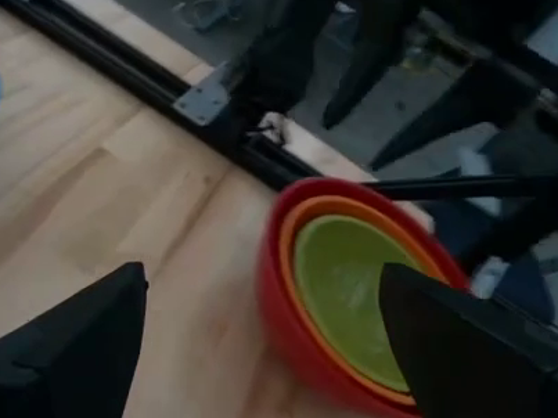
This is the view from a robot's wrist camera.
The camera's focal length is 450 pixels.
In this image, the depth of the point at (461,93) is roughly 24 cm.
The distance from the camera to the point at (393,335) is 10 cm.
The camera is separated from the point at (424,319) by 9 cm.
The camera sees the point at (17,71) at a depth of 51 cm.
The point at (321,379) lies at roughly 37 cm from the camera.
